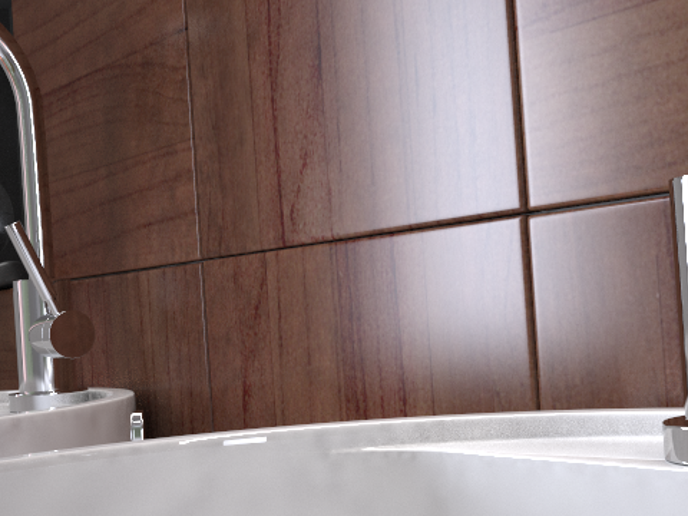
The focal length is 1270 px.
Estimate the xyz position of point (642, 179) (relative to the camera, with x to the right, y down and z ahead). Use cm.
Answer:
(12, -3, 52)

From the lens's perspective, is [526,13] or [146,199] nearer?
[526,13]

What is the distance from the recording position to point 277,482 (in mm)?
521

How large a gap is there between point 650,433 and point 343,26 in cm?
31

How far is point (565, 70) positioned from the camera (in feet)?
1.83

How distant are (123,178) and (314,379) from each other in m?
0.28

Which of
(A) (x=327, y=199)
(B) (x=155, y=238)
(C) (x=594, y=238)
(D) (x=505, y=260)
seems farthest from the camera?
(B) (x=155, y=238)

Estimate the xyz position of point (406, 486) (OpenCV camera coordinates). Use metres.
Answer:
(0.03, 0.09, 0.52)

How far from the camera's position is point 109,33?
0.95 meters

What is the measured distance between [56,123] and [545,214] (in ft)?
1.88

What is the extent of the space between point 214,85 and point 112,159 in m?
0.16

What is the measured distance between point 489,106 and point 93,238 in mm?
469

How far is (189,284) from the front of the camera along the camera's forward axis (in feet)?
2.81

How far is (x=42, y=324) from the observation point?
35.8 inches

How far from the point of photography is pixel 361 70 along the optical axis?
2.25 feet

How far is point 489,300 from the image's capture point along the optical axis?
604 mm

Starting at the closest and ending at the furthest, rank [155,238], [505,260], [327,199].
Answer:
[505,260] < [327,199] < [155,238]

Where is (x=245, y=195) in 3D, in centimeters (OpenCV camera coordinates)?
(-6, -4, 79)

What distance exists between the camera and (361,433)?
0.52m

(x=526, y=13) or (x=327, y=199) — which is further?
(x=327, y=199)

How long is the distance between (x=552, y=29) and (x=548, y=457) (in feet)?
0.67

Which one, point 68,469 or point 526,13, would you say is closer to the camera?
point 68,469

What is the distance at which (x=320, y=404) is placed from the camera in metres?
0.73
